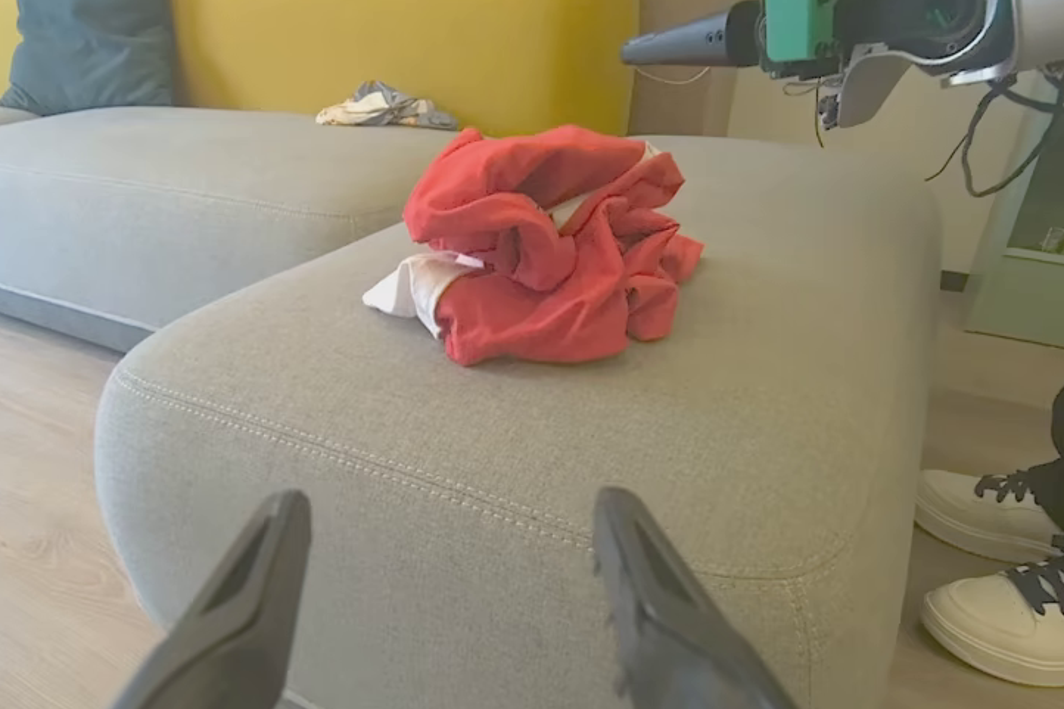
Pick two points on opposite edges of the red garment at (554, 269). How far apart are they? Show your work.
Real size ≈ 14.0 cm
Edges: (549, 131), (558, 362)
Size in pixels = √((558 − 549)² + (362 − 131)²) = 231 px
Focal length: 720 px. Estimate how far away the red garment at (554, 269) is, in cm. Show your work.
Depth = focal length × real size ÷ size in pixels = 720 × 14.0 ÷ 231 = 43.6 cm
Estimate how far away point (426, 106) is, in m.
1.21
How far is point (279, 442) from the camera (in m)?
0.45
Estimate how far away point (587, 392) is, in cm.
42.9
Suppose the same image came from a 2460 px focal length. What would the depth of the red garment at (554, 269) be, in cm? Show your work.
Depth = focal length × real size ÷ size in pixels = 2460 × 14.0 ÷ 231 = 149.1 cm
